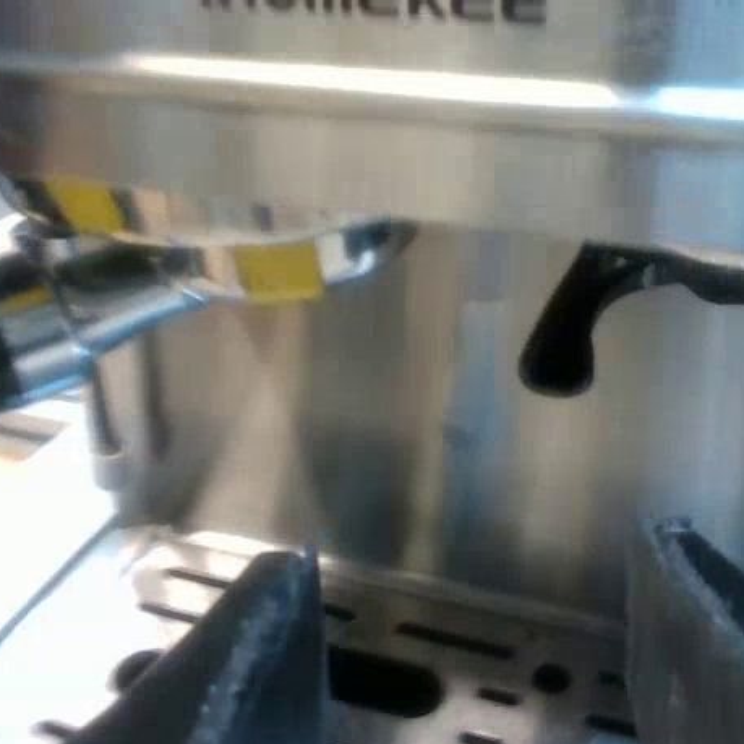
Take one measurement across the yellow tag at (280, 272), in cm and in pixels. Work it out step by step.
Real size ≈ 1.5 cm
Edge pixels: (239, 276), (319, 270)
Size in pixels = sqrt((319 - 239)^2 + (276 - 270)^2) = 80 px
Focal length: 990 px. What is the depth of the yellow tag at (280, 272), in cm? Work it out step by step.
Depth = focal length * real size / size in pixels = 990 * 1.5 / 80 = 18.6 cm
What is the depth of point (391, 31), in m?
0.11
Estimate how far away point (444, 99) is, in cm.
11.1
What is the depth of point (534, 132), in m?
0.11
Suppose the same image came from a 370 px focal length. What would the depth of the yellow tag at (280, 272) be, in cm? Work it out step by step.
Depth = focal length * real size / size in pixels = 370 * 1.5 / 80 = 6.9 cm
